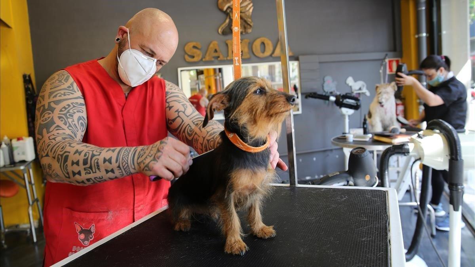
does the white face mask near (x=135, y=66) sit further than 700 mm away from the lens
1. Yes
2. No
1
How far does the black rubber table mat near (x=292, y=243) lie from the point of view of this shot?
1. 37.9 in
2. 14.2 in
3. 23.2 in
1
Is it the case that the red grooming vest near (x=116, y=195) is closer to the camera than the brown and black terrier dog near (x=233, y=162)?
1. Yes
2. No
2
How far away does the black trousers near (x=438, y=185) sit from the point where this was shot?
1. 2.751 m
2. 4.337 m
1
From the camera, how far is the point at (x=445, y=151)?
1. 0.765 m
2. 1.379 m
2
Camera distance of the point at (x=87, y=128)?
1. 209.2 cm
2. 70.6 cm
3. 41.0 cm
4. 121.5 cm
4
